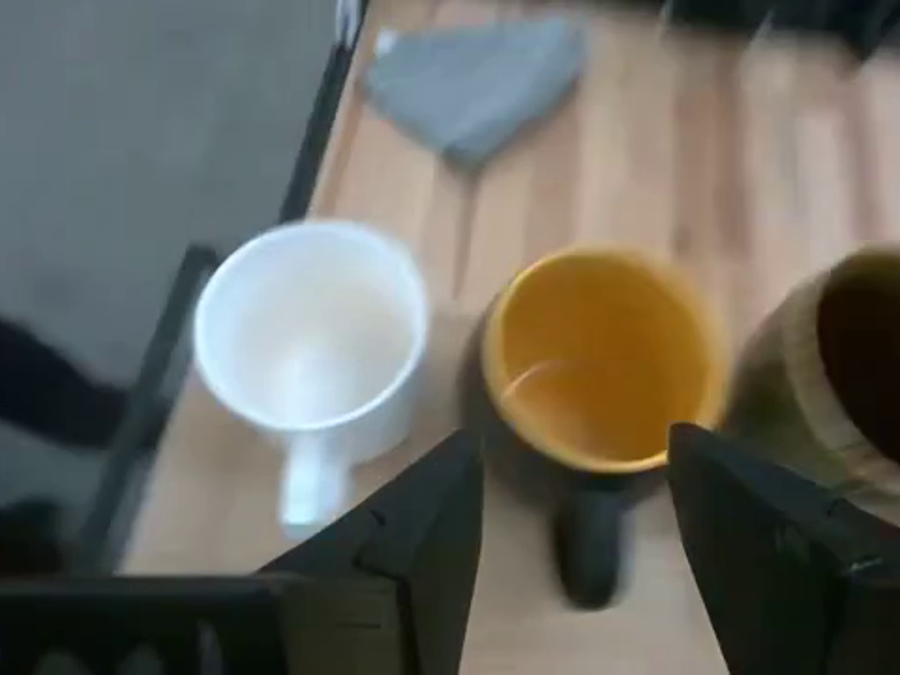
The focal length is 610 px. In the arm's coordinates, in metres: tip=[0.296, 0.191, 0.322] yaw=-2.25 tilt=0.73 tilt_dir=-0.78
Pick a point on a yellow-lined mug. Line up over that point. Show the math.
Yellow-lined mug: at (625, 345)
Spot straight below the gripper: (504, 526)
Error right in the picture ≈ 0.052 m
Error up in the picture ≈ 0.076 m
Picture right, in the arm's axes = (cos(yaw), sin(yaw)) = (cos(-2.25), sin(-2.25)) = (-0.628, -0.778)
Picture up, in the arm's axes = (-sin(yaw), cos(yaw)) = (0.778, -0.628)
Move = error right × picture right + error up × picture up = 0.052 × (-0.628, -0.778) + 0.076 × (0.778, -0.628) = (0.026, -0.088) m
Target = tip + move = (0.296, 0.191) + (0.026, -0.088) = (0.322, 0.103) m
Length of the move = √(0.026² + (-0.088)²) = 0.092 m
Lined up before moving (within 0.02 m)? 0.092 ≥ 0.02, so no
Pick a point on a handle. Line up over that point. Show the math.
Handle: at (587, 524)
Spot straight below the gripper: (504, 526)
Error right in the picture ≈ 0.029 m
Error up in the picture ≈ -0.004 m
Picture right, in the arm's axes = (cos(yaw), sin(yaw)) = (cos(-2.25), sin(-2.25)) = (-0.628, -0.778)
Picture up, in the arm's axes = (-sin(yaw), cos(yaw)) = (0.778, -0.628)
Move = error right × picture right + error up × picture up = 0.029 × (-0.628, -0.778) + (-0.004) × (0.778, -0.628) = (-0.021, -0.020) m
Target = tip + move = (0.296, 0.191) + (-0.021, -0.020) = (0.275, 0.171) m
Length of the move = √((-0.021)² + (-0.020)²) = 0.029 m
Lined up before moving (within 0.02 m)? 0.029 ≥ 0.02, so no
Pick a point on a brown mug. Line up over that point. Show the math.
Brown mug: at (884, 400)
Spot straight below the gripper: (504, 526)
Error right in the picture ≈ 0.183 m
Error up in the picture ≈ 0.057 m
Picture right, in the arm's axes = (cos(yaw), sin(yaw)) = (cos(-2.25), sin(-2.25)) = (-0.628, -0.778)
Picture up, in the arm's axes = (-sin(yaw), cos(yaw)) = (0.778, -0.628)
Move = error right × picture right + error up × picture up = 0.183 × (-0.628, -0.778) + 0.057 × (0.778, -0.628) = (-0.071, -0.178) m
Target = tip + move = (0.296, 0.191) + (-0.071, -0.178) = (0.225, 0.013) m
Length of the move = √((-0.071)² + (-0.178)²) = 0.192 m
Lined up before moving (within 0.02 m)? 0.192 ≥ 0.02, so no
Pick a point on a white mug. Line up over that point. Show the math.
White mug: at (314, 300)
Spot straight below the gripper: (504, 526)
Error right in the picture ≈ -0.090 m
Error up in the picture ≈ 0.093 m
Picture right, in the arm's axes = (cos(yaw), sin(yaw)) = (cos(-2.25), sin(-2.25)) = (-0.628, -0.778)
Picture up, in the arm's axes = (-sin(yaw), cos(yaw)) = (0.778, -0.628)
Move = error right × picture right + error up × picture up = -0.090 × (-0.628, -0.778) + 0.093 × (0.778, -0.628) = (0.129, 0.012) m
Target = tip + move = (0.296, 0.191) + (0.129, 0.012) = (0.425, 0.203) m
Length of the move = √(0.129² + 0.012²) = 0.130 m
Lined up before moving (within 0.02 m)? 0.130 ≥ 0.02, so no
